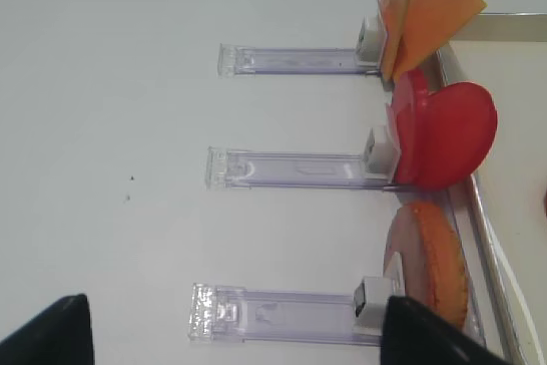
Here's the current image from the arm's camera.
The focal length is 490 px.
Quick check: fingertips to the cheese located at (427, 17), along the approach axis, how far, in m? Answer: Roughly 0.332 m.
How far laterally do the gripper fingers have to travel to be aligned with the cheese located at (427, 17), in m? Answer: Just about 0.164 m to the right.
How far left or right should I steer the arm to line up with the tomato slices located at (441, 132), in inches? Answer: It comes to 6.0 in to the right.
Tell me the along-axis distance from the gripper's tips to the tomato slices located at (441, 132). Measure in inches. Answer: The tomato slices located at (441, 132): 9.7 in.
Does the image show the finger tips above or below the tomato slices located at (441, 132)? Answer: The finger tips appear below the tomato slices located at (441, 132) in the image.
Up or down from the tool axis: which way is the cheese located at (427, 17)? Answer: Move up.
